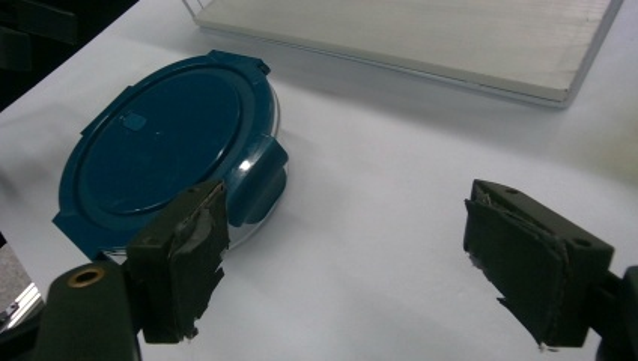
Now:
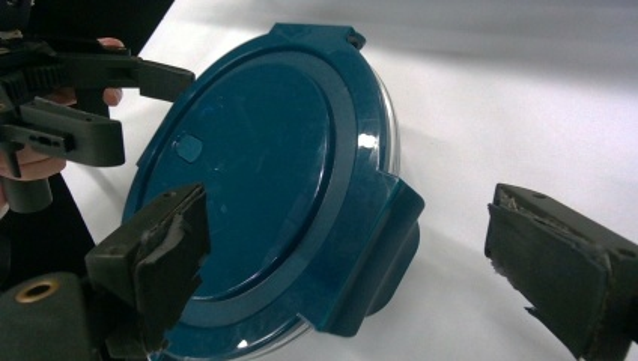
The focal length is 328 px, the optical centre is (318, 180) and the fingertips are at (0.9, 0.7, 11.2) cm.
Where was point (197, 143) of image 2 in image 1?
[142, 119]
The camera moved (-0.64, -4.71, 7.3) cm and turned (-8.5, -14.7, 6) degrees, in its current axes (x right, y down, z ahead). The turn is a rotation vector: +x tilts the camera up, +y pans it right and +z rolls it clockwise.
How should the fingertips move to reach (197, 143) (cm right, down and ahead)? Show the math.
Match in image 1: (142, 119)
Lens distortion: small
Corrected for the turn = (142, 119) rotated by (8.5, 14.7, -6) degrees = (228, 89)
Shift in y = 89 − 143 = -54 px
Pixels from centre = 89 − 180 = -91 px
Depth = (focal length × move down − pixels from centre × move ahead) / shift = (328 × (-4.71) − (-91) × 7.3) / (-54) = (-1544.88 − (-664.3)) / (-54) = -880.58 / (-54) = 16.3 cm
Right of the camera = (x − centre x) × depth / focal length = (197 − 318) × 16.3 / 328 = -6.0 cm
Down from the camera = (y − centre y) × depth / focal length = (143 − 180) × 16.3 / 328 = -1.8 cm
Offset = (right, down, depth) − fingertips = (-6.0, -1.8, 16.3) − (0.9, 0.7, 11.2) = (-6.9, -2.5, 5.1) cm
Is that point where the fingertips would close? no
